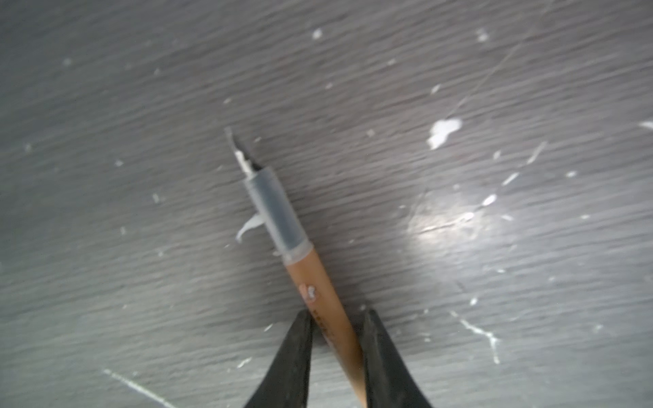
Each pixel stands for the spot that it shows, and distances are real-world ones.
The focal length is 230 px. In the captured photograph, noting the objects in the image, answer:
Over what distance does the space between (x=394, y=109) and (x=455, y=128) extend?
0.82 inches

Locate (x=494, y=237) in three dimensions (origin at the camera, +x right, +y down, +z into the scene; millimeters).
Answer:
(58, 14, 83)

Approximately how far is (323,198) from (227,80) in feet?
0.161

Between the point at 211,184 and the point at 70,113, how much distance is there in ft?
0.178

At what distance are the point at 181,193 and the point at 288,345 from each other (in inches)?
2.55

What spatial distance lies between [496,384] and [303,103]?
134 mm

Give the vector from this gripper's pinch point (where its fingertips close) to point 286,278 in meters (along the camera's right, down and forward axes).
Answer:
(-0.019, -0.019, -0.002)

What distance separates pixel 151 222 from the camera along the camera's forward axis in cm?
9.0

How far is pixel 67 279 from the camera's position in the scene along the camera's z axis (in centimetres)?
10.0

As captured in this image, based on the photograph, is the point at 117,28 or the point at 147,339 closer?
the point at 117,28

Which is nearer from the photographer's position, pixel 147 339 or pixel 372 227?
pixel 372 227

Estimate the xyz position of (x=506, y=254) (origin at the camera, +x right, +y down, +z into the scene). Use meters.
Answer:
(0.064, 0.021, 0.084)

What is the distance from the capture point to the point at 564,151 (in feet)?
0.244

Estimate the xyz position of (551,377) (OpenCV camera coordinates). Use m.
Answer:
(0.091, 0.072, 0.096)

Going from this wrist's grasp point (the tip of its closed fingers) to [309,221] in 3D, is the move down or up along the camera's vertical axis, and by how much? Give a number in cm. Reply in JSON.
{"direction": "up", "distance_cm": 4.2}

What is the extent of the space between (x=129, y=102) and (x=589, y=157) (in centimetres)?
15.7

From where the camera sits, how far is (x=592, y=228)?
0.080 meters

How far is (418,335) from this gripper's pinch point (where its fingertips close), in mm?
36

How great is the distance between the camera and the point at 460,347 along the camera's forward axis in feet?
0.312

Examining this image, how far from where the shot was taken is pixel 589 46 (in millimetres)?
67

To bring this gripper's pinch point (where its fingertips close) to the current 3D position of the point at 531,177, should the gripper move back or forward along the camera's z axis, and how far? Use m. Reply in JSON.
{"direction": "back", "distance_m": 0.017}

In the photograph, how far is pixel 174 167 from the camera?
0.275 feet

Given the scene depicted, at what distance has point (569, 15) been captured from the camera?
6.5 centimetres

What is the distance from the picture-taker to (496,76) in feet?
0.231
